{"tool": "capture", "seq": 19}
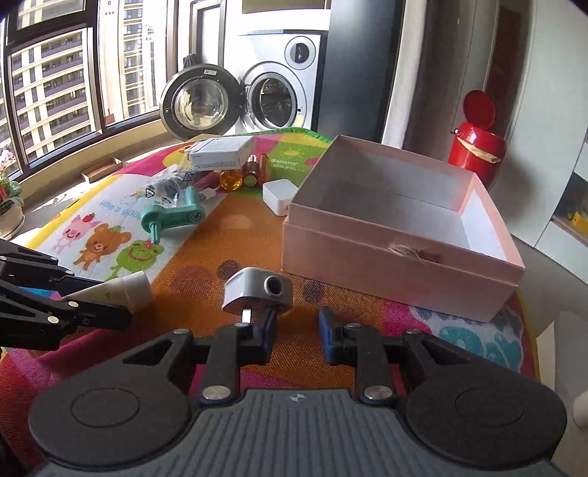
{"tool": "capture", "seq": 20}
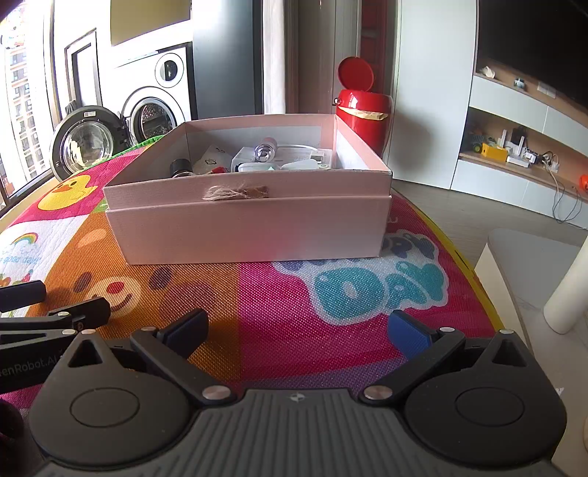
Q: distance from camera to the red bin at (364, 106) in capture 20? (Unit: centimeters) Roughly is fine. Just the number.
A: 100
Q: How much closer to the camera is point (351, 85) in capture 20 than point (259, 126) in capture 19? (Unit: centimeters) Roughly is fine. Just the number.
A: 40
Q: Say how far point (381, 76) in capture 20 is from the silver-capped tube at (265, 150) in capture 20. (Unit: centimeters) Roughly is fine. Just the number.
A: 149
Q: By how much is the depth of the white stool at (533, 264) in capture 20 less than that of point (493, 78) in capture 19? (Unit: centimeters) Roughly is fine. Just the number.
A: 66
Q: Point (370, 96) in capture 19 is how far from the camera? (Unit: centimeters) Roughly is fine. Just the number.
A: 106
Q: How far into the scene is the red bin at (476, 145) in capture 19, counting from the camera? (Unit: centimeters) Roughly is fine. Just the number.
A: 89
